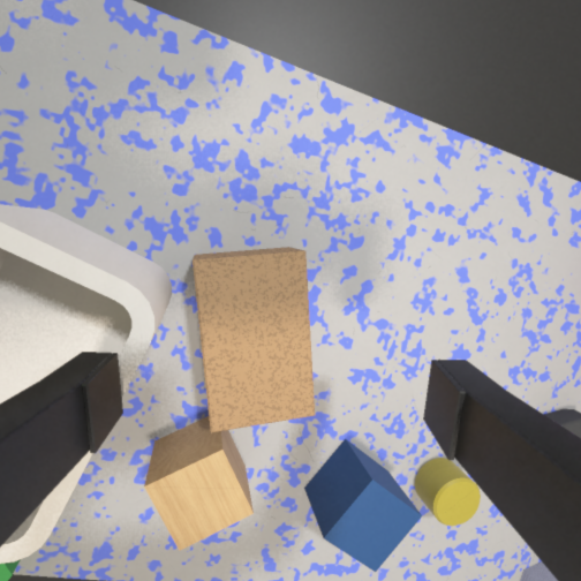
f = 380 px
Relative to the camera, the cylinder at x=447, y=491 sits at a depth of 20.5 centimeters.
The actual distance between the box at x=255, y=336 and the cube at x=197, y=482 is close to 6.7 centimeters.
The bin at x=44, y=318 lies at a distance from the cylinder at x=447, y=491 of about 21.8 centimeters.
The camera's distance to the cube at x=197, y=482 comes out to 15.9 centimeters.
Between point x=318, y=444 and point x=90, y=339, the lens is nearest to point x=90, y=339.
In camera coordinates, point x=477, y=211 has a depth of 20.6 centimeters.
